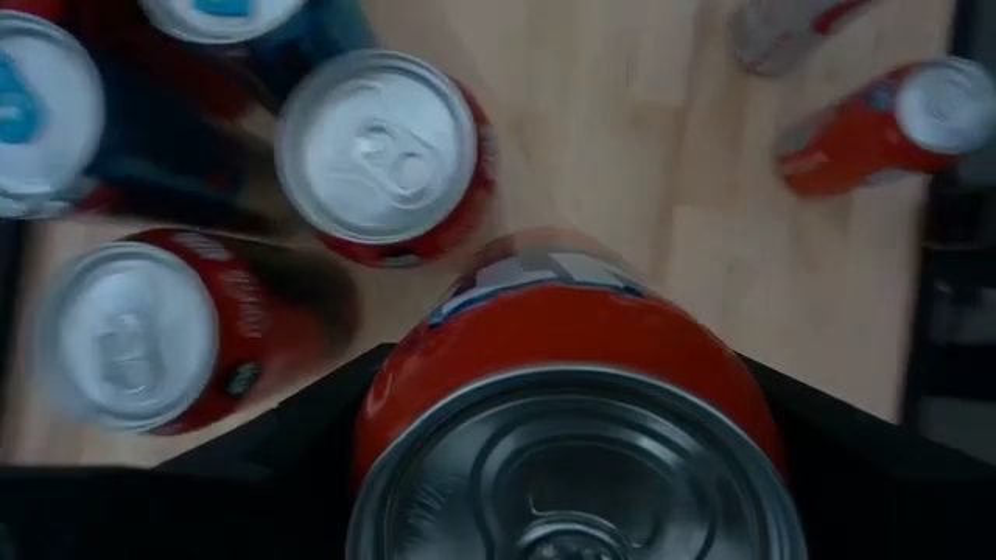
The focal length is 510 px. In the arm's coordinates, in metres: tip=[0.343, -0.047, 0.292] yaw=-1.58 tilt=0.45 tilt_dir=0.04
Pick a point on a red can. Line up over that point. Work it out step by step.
Red can: at (568, 408)
Going straight down, the gripper lands at: (547, 372)
Offset right in the picture ≈ 0.000 m
Offset up in the picture ≈ -0.001 m
Picture right, in the arm's axes = (cos(yaw), sin(yaw)) = (cos(-1.58), sin(-1.58)) = (-0.009, -1.000)
Picture up, in the arm's axes = (-sin(yaw), cos(yaw)) = (1.000, -0.009)
Move = offset right × picture right + offset up × picture up = 0.000 × (-0.009, -1.000) + (-0.001) × (1.000, -0.009) = (-0.001, 0.000) m
Goal = tip + move = (0.343, -0.047) + (-0.001, 0.000) = (0.342, -0.047) m
Distance to move = √((-0.001)² + 0.000²) = 0.001 m
Lined up to begin with (within 0.02 m)? 0.001 < 0.02, so yes
